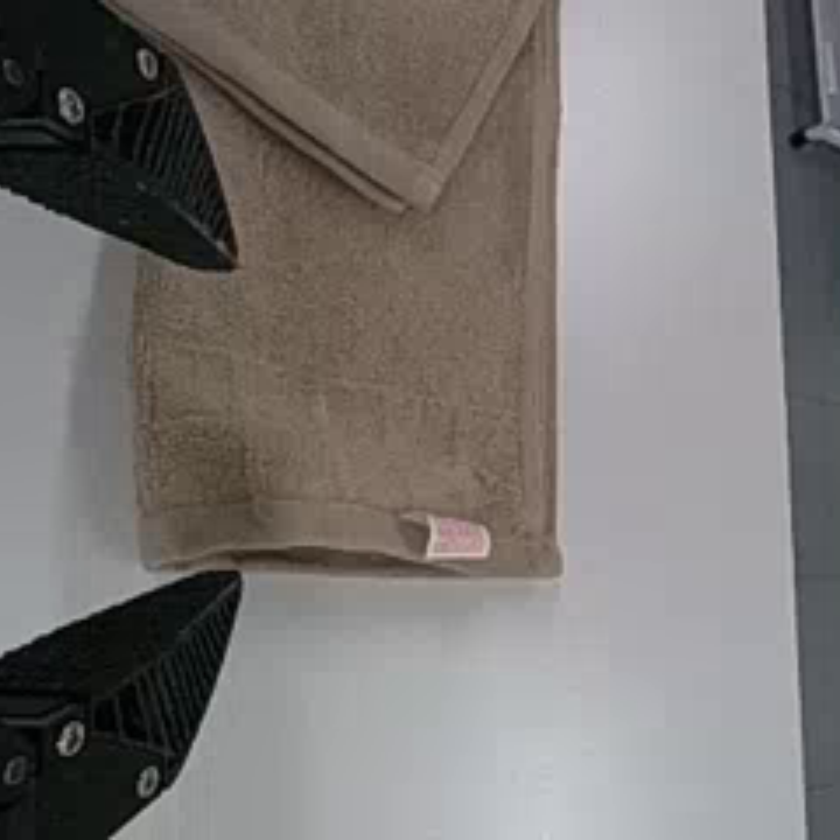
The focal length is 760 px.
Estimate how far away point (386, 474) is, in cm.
28.7
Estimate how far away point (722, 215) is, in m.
0.425
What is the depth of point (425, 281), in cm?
31.0
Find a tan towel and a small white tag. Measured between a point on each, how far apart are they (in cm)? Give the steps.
Tan towel: at (348, 365), depth ≈ 28.7 cm
Small white tag: at (456, 537), depth ≈ 26.8 cm
Offset across the image ≈ 7.5 cm
Depth offset = 28.7 − 26.8 = 1.9 cm
Distance = √(offset across the image² + depth offset²) = √(7.5² + 1.9²) = 7.7 cm
